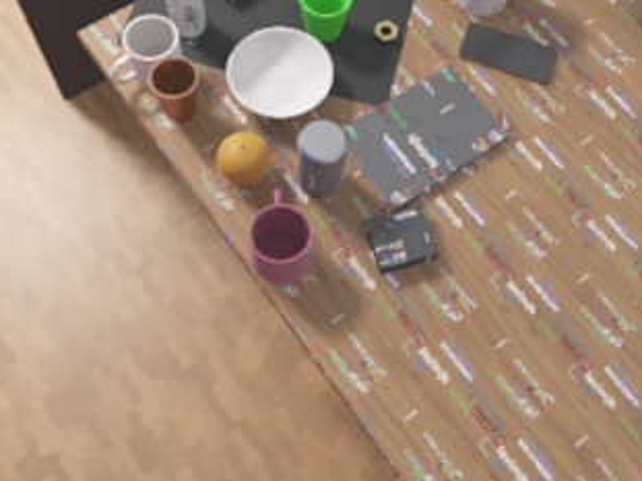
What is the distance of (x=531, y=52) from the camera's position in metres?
1.30

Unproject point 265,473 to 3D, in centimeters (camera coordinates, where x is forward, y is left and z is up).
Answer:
(175.2, 10.9, -46.3)

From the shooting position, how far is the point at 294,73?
1.27 meters

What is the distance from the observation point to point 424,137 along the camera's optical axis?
48.40 inches

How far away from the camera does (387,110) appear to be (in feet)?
4.08

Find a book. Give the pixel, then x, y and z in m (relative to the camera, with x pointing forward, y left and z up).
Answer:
(422, 137), at (1.229, -0.150, 0.153)

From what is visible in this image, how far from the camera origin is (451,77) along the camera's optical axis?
126.9cm

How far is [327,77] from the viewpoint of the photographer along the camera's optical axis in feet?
4.06

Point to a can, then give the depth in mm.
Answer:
(321, 157), 1093 mm

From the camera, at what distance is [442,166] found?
1213 mm

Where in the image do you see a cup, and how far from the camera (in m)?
(176, 81), 1.227 m

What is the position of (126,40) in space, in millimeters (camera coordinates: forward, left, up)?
(1217, 279, 290)

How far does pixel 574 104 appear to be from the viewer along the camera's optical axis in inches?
50.19
